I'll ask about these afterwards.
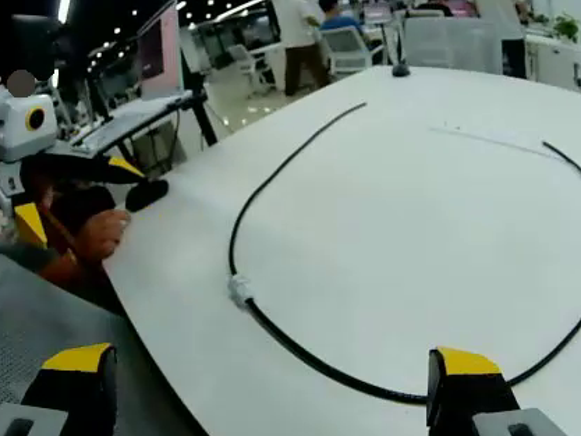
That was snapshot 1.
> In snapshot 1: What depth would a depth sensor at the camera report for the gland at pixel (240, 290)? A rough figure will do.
~291 mm
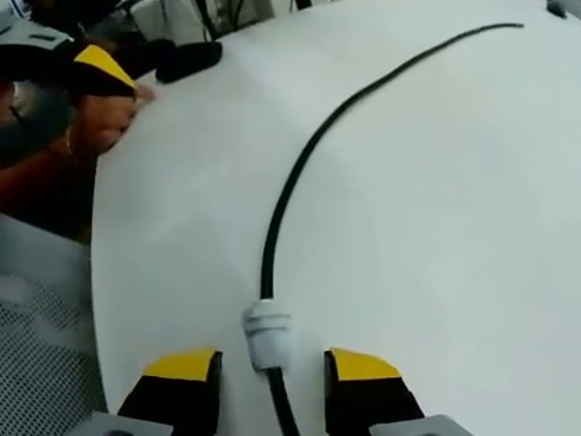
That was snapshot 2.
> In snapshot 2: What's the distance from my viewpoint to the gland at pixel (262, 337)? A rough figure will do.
~129 mm
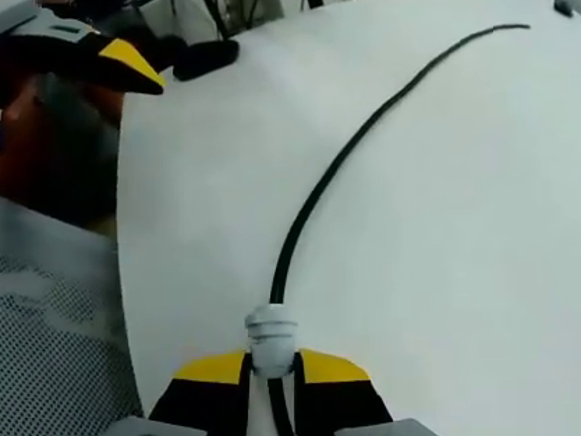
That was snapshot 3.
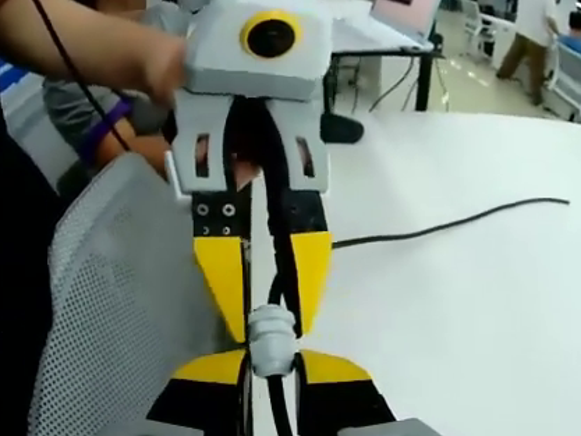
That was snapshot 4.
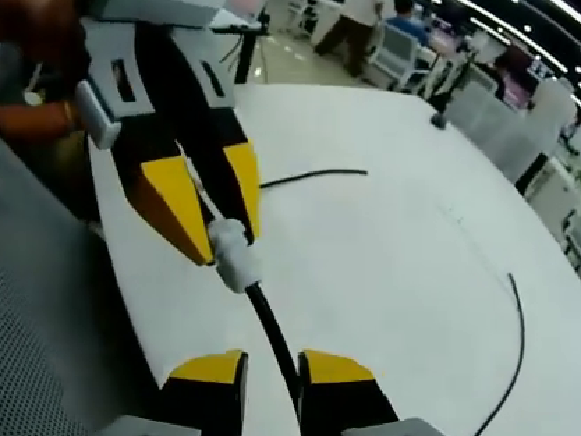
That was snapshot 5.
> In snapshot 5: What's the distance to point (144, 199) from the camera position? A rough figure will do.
~109 mm
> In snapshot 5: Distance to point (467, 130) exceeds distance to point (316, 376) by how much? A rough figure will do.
~973 mm
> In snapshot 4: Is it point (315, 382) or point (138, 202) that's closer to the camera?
point (315, 382)
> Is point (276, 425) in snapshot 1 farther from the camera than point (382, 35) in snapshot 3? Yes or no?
no
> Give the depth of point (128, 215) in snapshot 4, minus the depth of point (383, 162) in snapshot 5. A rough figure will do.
-359 mm
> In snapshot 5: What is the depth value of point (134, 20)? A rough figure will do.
~104 mm
